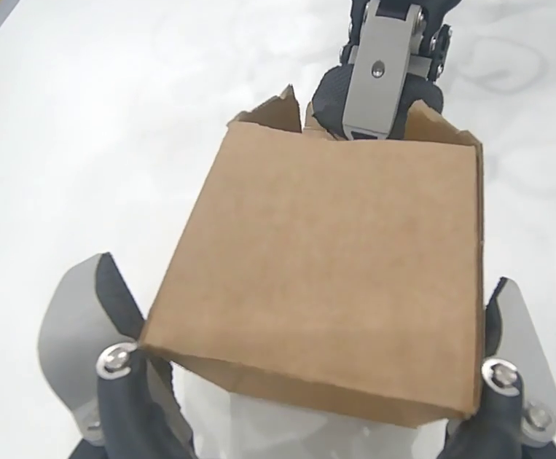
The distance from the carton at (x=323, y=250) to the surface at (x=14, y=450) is seventeen centimetres.
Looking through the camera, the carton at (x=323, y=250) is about nine centimetres away.
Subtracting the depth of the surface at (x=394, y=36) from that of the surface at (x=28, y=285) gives seven centimetres.
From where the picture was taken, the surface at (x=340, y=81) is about sixteen centimetres away.
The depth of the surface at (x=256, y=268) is nine centimetres.
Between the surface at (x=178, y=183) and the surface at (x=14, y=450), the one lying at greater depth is the surface at (x=178, y=183).
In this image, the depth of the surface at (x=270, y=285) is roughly nine centimetres.
